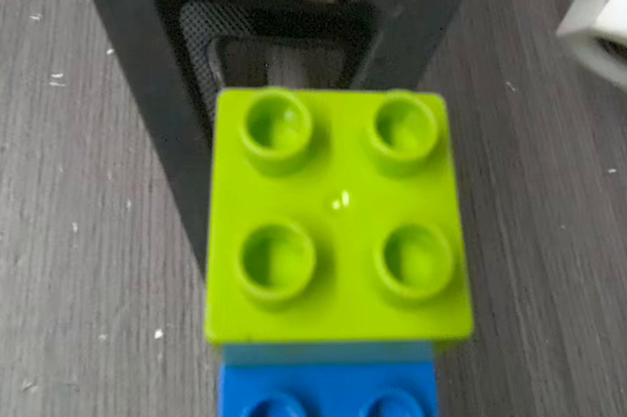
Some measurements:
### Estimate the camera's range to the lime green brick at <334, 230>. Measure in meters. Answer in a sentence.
The z-distance from the camera to the lime green brick at <334, 230> is 0.075 meters.

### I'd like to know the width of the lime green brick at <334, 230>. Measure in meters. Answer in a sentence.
The true width of the lime green brick at <334, 230> is 0.033 meters.

